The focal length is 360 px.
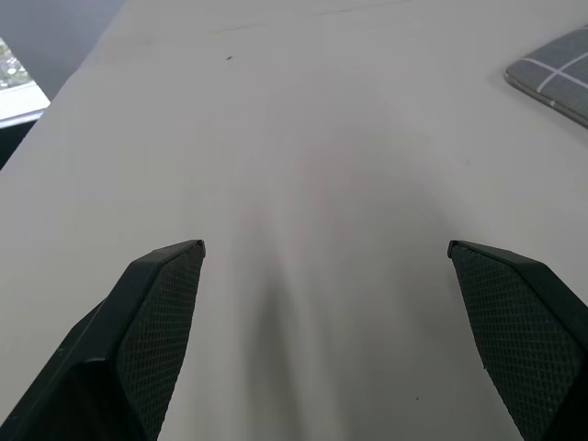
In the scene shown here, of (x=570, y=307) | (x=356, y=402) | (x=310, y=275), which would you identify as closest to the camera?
(x=570, y=307)

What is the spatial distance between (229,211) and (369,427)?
0.105m

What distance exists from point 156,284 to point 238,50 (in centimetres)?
25.6

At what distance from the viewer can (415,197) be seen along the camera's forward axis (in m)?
0.154

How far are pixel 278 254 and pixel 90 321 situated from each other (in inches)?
3.63

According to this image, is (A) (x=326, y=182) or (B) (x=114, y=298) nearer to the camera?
(B) (x=114, y=298)

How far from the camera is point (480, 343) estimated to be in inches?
3.37

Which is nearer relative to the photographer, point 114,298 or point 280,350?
point 114,298

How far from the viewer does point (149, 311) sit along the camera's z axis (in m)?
0.065

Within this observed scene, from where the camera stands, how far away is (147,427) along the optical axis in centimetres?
6.3

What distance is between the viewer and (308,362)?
0.399ft

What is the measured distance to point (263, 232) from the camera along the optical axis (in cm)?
15.9

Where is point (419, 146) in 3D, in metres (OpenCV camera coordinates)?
(0.061, -0.037, 0.175)

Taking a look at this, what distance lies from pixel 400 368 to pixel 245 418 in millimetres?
51

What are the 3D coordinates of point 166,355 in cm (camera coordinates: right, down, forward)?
(-2.5, 2.7, 7.3)

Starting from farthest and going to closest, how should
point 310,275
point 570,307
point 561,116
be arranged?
point 561,116 > point 310,275 > point 570,307

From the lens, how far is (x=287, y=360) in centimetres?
12.3

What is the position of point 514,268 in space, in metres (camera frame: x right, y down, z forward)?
(0.045, 0.009, 0.073)

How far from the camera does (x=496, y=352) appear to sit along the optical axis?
0.257 ft

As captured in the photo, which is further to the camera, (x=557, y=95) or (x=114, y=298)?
(x=557, y=95)

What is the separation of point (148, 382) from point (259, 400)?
62 mm

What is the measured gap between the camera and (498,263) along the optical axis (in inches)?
3.08
